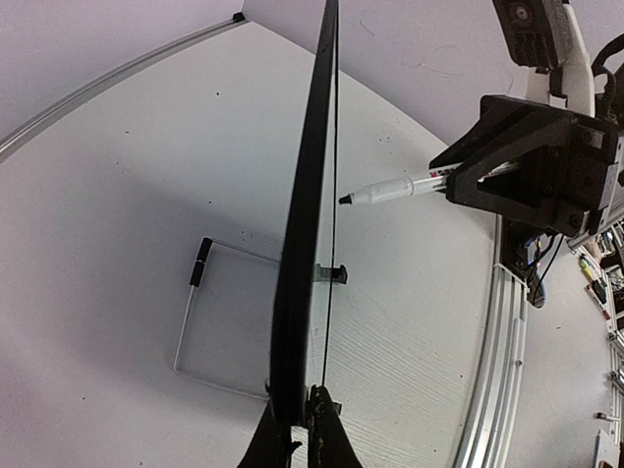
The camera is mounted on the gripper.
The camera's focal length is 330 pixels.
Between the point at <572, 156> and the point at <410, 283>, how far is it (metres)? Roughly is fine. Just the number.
0.33
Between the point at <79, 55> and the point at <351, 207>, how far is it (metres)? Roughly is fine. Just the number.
0.49
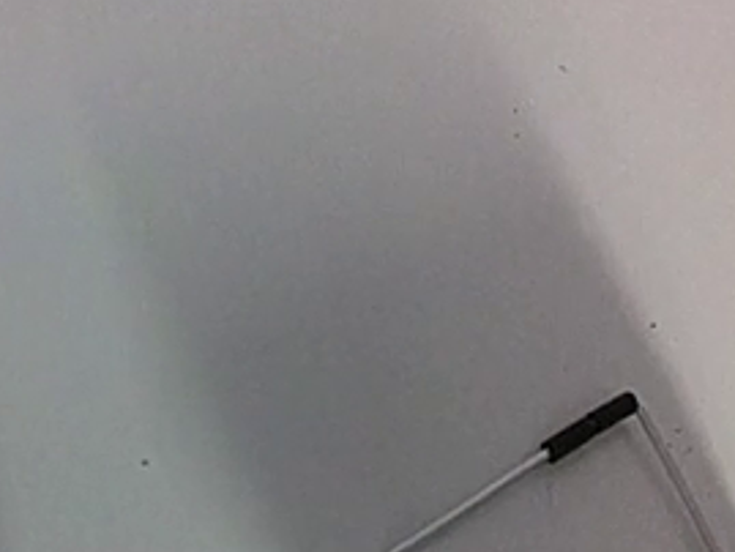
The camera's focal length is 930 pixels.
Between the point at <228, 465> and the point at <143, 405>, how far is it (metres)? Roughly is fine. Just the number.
0.04
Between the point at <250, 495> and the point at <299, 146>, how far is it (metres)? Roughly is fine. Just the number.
0.17
